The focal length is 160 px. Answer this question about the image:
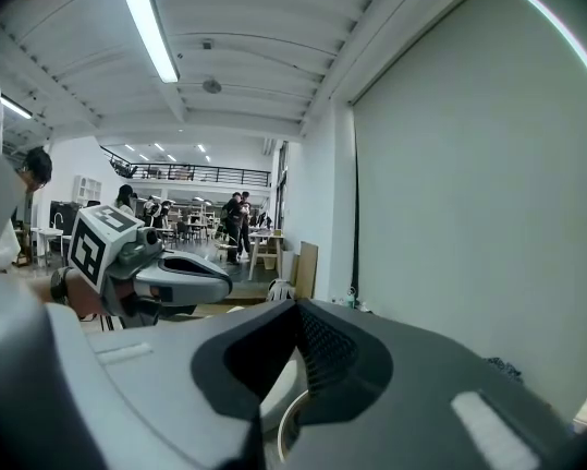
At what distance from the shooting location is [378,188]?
3.972 ft

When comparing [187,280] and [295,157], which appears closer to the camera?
[187,280]

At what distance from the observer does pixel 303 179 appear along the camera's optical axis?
243.5 centimetres

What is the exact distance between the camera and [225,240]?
2948 millimetres

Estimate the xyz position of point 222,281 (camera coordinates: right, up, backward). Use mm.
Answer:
(-78, -52, -173)

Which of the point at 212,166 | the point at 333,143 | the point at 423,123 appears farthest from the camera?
the point at 212,166

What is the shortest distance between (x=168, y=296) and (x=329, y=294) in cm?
154.4

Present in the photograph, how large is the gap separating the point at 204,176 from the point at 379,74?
5069mm

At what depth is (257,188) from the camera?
15.812ft

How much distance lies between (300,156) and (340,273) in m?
2.10

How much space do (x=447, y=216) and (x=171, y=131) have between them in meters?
3.73

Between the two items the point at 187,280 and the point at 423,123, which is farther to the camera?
the point at 423,123

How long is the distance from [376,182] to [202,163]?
5.09m

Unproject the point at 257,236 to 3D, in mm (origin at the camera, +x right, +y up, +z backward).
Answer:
(-589, -21, -2670)

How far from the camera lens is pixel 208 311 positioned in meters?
1.96

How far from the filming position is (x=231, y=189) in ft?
15.55

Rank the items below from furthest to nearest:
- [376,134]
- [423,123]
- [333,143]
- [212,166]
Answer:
1. [212,166]
2. [333,143]
3. [376,134]
4. [423,123]

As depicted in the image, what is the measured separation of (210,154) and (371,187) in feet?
16.39

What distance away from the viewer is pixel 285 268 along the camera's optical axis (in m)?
2.69

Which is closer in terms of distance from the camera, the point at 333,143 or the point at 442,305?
the point at 442,305

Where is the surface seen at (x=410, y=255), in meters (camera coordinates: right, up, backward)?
(0.740, -0.144, -0.920)

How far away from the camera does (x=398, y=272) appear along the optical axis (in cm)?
101.4

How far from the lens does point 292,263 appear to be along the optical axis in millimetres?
2680
